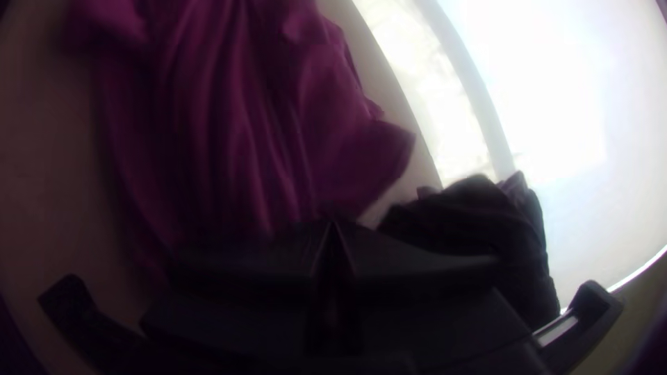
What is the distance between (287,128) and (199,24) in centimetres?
6.9

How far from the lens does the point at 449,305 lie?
35 mm

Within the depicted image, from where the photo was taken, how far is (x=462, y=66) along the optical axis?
0.49 metres

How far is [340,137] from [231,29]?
0.265ft

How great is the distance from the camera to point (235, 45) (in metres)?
0.10

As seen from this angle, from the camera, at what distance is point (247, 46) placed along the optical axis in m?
0.10

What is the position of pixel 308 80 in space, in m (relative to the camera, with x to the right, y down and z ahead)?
(-0.014, -0.042, 0.120)

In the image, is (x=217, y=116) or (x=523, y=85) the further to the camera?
(x=523, y=85)

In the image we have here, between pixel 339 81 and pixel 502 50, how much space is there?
0.55 m

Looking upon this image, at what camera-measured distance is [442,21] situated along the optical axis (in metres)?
0.48

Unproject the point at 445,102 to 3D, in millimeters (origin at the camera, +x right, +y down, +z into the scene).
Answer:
(272, -140, 531)

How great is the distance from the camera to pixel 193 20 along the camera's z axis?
85 millimetres

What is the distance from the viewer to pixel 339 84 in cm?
13.0

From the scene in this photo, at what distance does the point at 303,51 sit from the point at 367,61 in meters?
0.26

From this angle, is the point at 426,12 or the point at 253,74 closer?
the point at 253,74

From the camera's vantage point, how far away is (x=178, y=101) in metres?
0.08

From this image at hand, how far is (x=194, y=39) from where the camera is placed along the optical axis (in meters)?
0.08

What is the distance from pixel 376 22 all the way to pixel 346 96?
505 mm

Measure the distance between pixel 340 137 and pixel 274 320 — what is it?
10.2cm

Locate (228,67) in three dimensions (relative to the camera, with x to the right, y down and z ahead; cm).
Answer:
(-4.6, -4.0, 9.1)

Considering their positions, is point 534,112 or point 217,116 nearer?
point 217,116

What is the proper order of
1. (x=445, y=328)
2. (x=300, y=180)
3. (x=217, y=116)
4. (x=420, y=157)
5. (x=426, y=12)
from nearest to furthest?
(x=445, y=328)
(x=217, y=116)
(x=300, y=180)
(x=420, y=157)
(x=426, y=12)

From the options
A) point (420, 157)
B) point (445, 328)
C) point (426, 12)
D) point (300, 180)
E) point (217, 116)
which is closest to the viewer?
point (445, 328)
